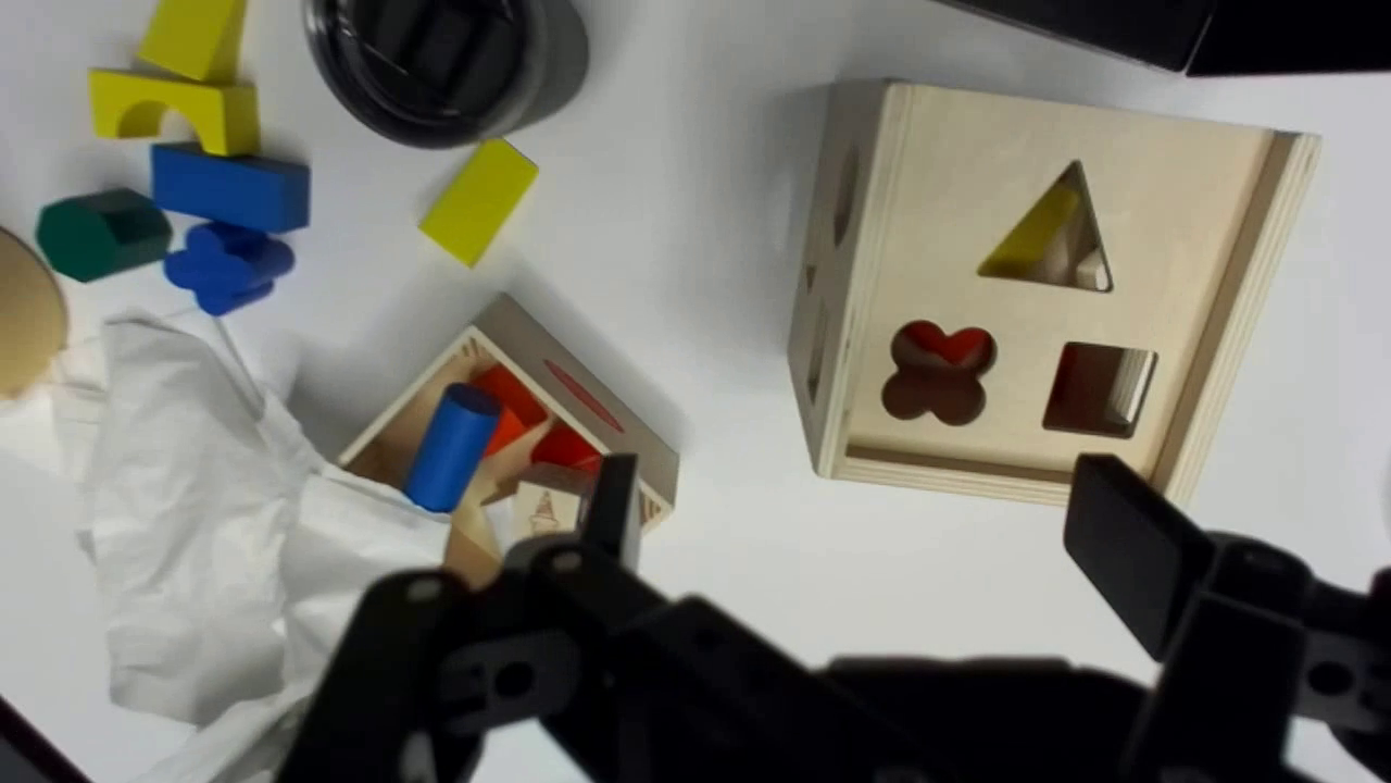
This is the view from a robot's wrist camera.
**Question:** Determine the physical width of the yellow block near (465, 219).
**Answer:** Somewhere near 30 mm.

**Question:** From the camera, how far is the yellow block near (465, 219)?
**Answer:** 390 mm from the camera.

